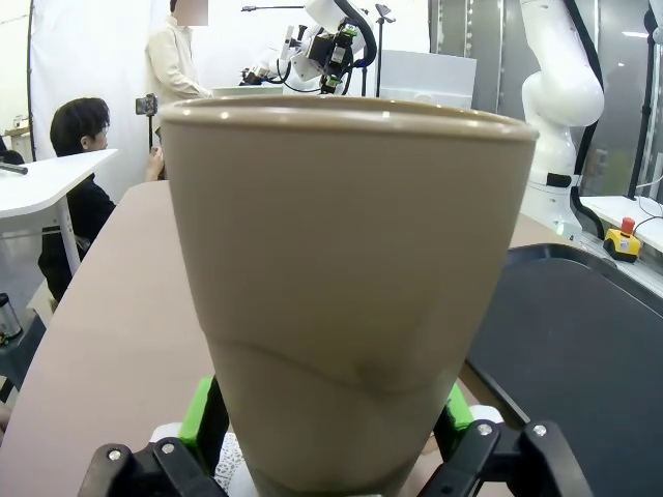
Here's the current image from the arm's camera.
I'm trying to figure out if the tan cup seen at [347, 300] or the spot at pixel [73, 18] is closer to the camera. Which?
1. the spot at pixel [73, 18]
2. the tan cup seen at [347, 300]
2
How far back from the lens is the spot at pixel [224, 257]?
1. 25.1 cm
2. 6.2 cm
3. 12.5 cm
2
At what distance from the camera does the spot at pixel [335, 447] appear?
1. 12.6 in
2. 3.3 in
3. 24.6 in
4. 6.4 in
2
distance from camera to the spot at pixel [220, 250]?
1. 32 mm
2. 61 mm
2
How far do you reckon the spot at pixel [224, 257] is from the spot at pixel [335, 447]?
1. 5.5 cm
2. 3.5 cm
1
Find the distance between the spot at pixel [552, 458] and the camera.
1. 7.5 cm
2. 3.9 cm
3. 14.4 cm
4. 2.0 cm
1
